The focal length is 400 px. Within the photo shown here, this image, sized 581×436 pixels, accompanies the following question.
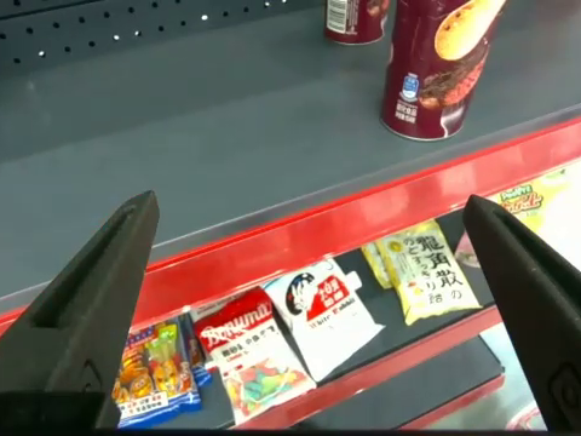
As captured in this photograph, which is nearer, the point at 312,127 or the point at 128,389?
the point at 312,127

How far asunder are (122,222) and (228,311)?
0.521 meters

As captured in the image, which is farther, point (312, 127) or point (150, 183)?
point (312, 127)

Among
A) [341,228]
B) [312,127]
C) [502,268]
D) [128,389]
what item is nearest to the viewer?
[502,268]

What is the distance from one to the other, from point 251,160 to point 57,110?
0.202 m

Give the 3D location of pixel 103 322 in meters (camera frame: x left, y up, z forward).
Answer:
(0.043, -0.024, 0.090)

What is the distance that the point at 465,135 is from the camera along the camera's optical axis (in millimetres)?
299

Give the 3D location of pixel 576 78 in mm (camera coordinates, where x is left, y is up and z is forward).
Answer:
(-245, 120, 345)

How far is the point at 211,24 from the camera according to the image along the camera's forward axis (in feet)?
1.488

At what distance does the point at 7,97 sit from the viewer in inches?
14.94

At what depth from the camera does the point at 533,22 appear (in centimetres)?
42.9

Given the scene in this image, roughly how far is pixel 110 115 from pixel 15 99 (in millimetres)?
110

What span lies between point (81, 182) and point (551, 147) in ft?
1.198

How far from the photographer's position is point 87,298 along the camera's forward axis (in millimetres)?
87

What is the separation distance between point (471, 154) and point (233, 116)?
0.632 feet

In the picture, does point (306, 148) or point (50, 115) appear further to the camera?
point (50, 115)

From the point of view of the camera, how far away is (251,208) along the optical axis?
0.263 m

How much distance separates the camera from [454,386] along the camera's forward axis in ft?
3.083

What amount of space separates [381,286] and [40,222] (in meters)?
0.543

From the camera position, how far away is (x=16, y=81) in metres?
0.400

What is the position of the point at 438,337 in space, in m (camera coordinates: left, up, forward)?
(-0.241, -0.195, 0.645)

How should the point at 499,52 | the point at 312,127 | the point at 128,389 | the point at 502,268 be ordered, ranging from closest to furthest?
the point at 502,268 < the point at 312,127 < the point at 499,52 < the point at 128,389

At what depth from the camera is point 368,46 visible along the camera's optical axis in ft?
1.358
